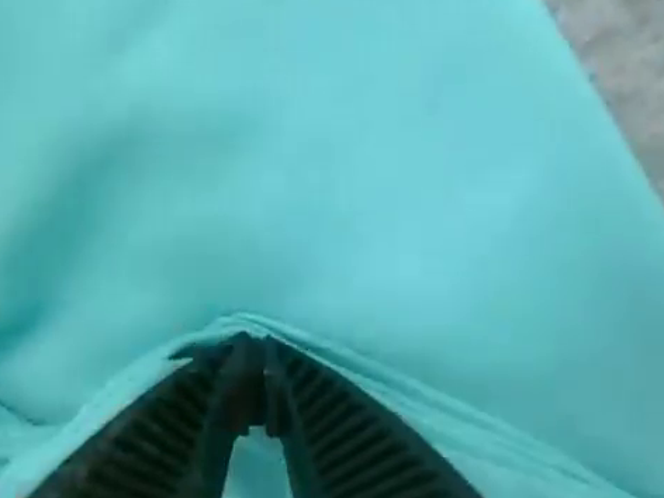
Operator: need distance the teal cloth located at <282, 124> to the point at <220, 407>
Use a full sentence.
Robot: The Euclidean distance from the teal cloth located at <282, 124> to the point at <220, 407> measures 1.9 inches.
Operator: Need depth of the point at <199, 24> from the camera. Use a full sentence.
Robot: The point at <199, 24> appears at a camera distance of 4.1 inches.
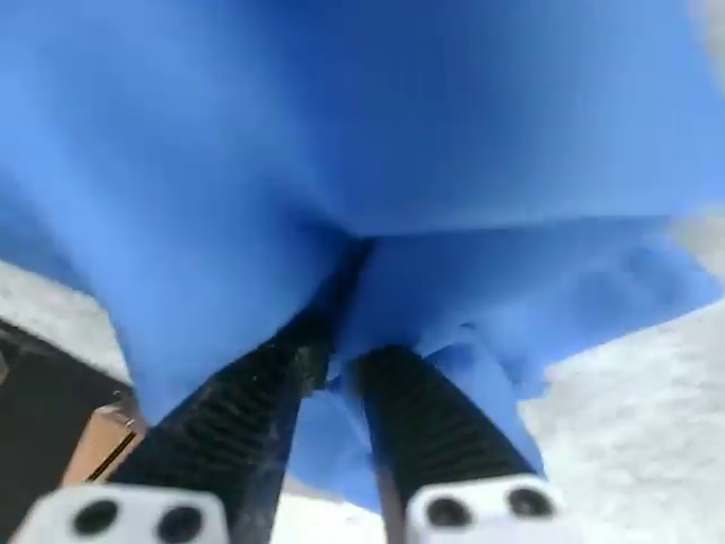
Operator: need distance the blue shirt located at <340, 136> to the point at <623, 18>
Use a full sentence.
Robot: The Euclidean distance from the blue shirt located at <340, 136> to the point at <623, 18> measures 2.0 inches.
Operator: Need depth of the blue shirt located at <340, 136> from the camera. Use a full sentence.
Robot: The blue shirt located at <340, 136> appears at a camera distance of 4.0 inches.
